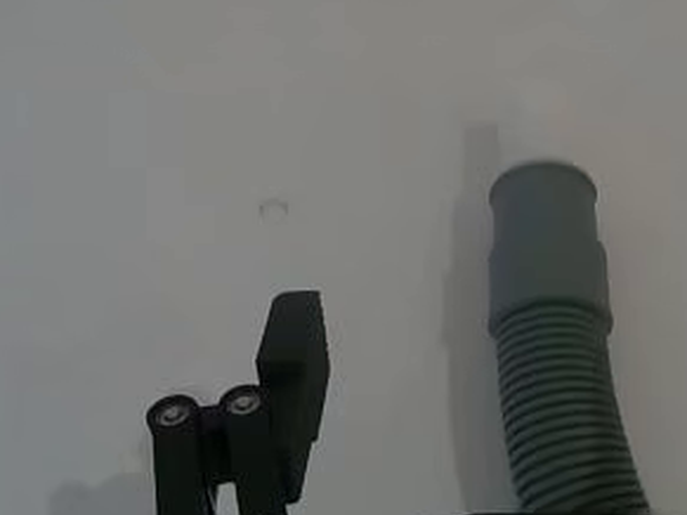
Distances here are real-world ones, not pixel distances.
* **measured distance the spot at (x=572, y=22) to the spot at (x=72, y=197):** 6.3 in
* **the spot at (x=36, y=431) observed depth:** 10.2 in
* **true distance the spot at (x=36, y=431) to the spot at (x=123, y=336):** 1.2 in
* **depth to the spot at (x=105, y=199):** 11.4 in
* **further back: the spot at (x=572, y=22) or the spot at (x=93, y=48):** the spot at (x=93, y=48)
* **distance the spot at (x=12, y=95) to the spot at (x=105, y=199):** 2.3 in
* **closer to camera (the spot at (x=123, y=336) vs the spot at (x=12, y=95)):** the spot at (x=123, y=336)
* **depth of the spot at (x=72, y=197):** 11.5 in
